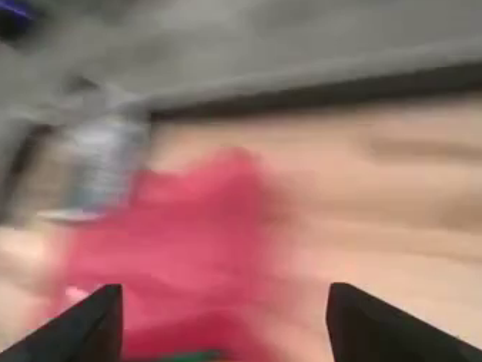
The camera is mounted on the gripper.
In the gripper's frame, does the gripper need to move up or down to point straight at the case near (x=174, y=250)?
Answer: down
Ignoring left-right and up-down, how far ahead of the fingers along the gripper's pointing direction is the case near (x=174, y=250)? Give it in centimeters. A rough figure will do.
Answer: 26
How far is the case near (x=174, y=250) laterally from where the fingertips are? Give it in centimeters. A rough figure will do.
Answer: 1 to the left
